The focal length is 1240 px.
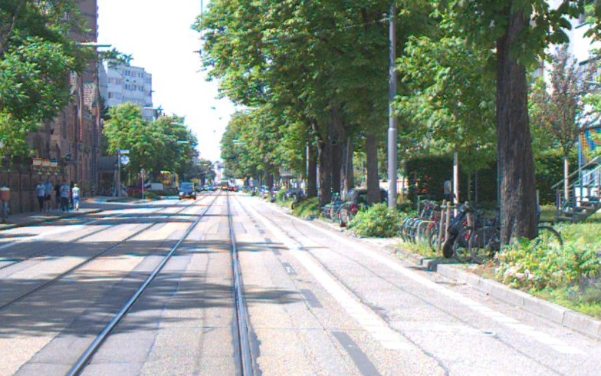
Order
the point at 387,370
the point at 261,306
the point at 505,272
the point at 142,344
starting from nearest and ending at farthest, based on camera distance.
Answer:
the point at 387,370, the point at 142,344, the point at 261,306, the point at 505,272

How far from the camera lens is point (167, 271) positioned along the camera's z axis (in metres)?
22.7

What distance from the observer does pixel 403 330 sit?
13.8 metres

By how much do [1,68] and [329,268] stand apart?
4109 centimetres

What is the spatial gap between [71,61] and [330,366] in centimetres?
5194

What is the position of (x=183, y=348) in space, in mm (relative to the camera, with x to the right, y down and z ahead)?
(-1119, 1464, 11816)

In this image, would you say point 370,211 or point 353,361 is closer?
point 353,361

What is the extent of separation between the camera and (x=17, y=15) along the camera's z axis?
209 ft

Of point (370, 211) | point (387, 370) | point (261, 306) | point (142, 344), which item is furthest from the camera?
point (370, 211)

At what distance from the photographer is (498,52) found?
21872mm

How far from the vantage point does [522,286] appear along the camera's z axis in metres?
18.6

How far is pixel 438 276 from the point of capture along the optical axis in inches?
905

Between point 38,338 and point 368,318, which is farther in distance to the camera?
point 368,318

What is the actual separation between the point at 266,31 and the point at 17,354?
31.6 meters

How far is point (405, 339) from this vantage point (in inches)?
515

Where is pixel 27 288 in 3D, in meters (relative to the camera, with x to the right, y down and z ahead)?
(-4.22, 1.49, 19.03)

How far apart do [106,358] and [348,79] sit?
3032 cm

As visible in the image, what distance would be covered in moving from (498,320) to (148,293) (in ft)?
18.3

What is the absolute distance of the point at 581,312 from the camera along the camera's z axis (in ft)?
50.6

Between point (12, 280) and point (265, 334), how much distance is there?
8.86 m

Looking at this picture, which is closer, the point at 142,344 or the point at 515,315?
the point at 142,344

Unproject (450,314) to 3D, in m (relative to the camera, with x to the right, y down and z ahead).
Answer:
(1.89, 1.53, 15.78)

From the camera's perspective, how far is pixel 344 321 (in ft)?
47.7
